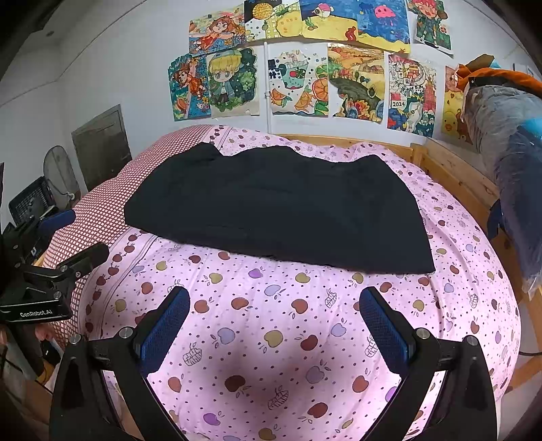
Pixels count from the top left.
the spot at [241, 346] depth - 18.7 centimeters.
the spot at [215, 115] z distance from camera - 93.1 centimeters.
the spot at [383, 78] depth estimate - 64.7 centimeters.
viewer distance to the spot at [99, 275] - 24.1 centimeters.
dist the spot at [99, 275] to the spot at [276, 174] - 33.5 centimeters.
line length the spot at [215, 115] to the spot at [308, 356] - 108.1 centimeters.
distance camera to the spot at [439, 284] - 22.0 centimeters.
